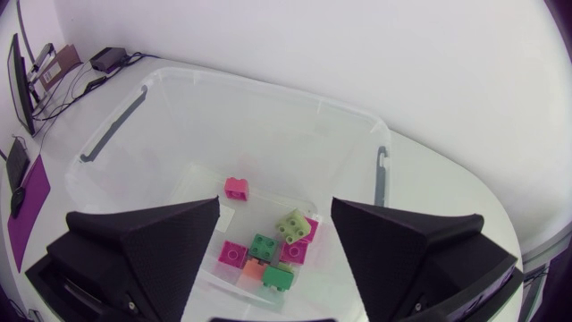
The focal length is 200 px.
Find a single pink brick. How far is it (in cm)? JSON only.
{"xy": [237, 187], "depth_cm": 28.3}
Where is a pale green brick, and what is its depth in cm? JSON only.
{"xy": [295, 226], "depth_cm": 25.2}
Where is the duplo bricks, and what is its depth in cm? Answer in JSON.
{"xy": [269, 255], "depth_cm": 23.3}
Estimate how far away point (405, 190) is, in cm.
32.6
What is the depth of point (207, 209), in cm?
9.7
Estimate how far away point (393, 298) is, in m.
0.050
